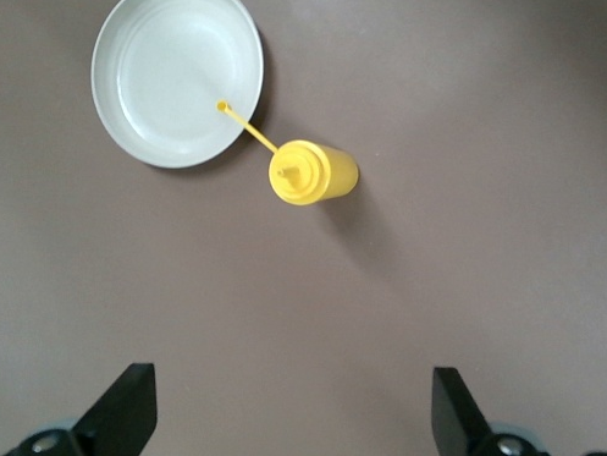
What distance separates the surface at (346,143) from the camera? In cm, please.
Maybe 47.3 cm.
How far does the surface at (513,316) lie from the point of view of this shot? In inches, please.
Around 17.5 in.
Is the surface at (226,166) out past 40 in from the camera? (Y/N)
N.
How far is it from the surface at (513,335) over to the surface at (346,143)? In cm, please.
Approximately 24.7 cm.
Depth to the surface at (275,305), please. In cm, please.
I'd say 50.8 cm.
